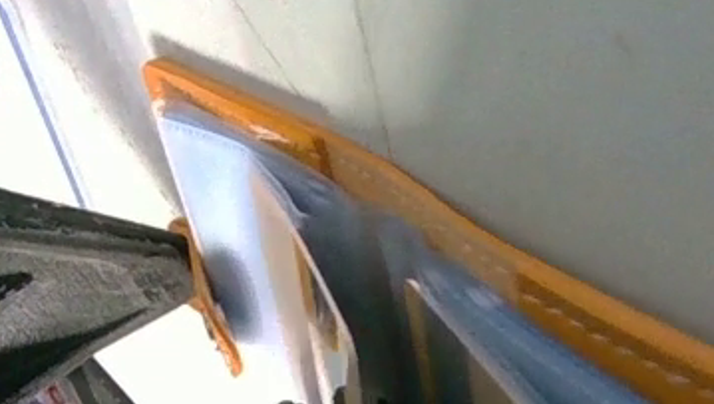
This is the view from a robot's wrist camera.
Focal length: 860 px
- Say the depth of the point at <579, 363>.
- 9.1 centimetres
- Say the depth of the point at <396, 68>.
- 10.5 centimetres
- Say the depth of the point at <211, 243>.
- 16.7 centimetres
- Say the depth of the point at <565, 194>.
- 9.0 centimetres
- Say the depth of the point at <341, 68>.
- 11.5 centimetres
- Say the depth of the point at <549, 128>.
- 8.8 centimetres
